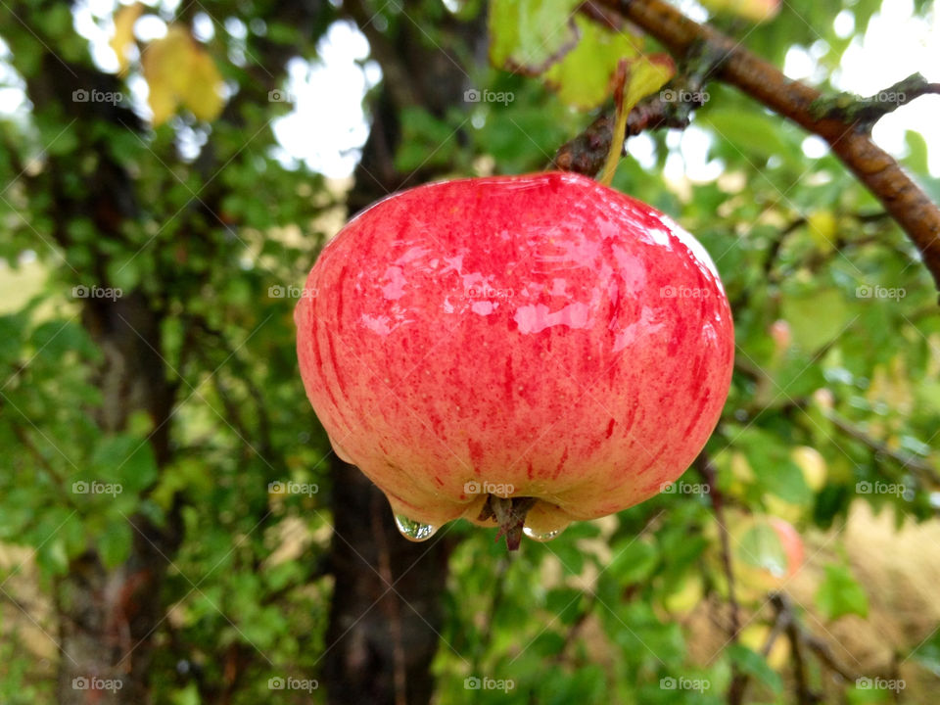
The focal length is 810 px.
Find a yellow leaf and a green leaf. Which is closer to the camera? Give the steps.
Yellow leaf: pixel (631, 94), depth ~ 12.6 cm
Green leaf: pixel (590, 65), depth ~ 16.3 cm
Depths: 12.6 < 16.3
Closer to the camera: yellow leaf
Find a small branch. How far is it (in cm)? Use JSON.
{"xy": [642, 114], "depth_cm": 12.9}
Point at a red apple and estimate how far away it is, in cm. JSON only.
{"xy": [515, 352], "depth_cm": 11.7}
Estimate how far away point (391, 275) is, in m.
0.121
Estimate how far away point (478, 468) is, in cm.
12.4
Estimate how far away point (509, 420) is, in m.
0.118
